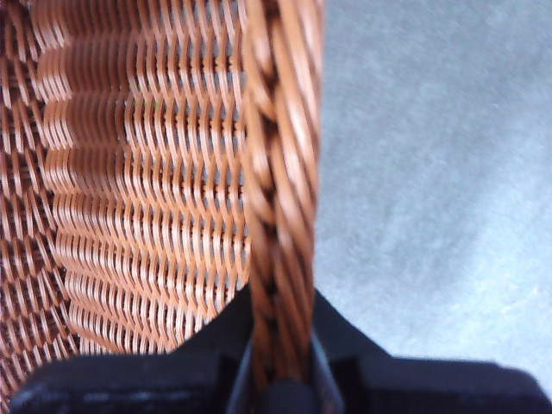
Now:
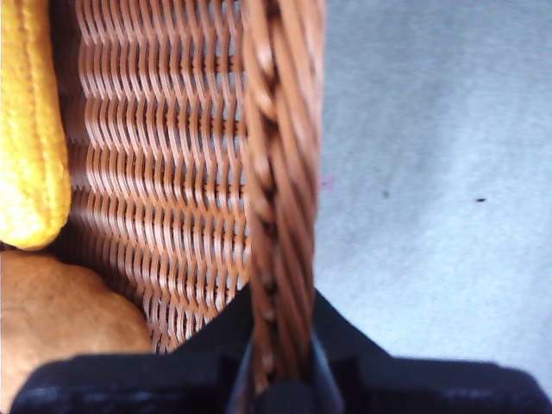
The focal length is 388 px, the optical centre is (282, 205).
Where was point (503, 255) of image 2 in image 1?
out of view
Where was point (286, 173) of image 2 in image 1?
moved
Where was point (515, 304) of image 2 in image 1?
out of view
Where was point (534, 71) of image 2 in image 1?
out of view
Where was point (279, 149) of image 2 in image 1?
moved
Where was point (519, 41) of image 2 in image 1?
out of view
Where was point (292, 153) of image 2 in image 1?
moved
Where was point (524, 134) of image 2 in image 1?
out of view
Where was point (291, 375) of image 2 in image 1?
on the gripper
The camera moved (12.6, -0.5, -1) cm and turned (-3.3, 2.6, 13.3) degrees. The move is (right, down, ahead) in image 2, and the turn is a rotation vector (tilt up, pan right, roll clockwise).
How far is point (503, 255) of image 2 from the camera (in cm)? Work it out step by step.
In image 1: out of view, so can't triangulate
Estimated depth: about 23.7 cm
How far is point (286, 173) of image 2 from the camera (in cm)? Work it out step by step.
In image 1: it moved, so can't triangulate
Estimated depth: about 7.8 cm
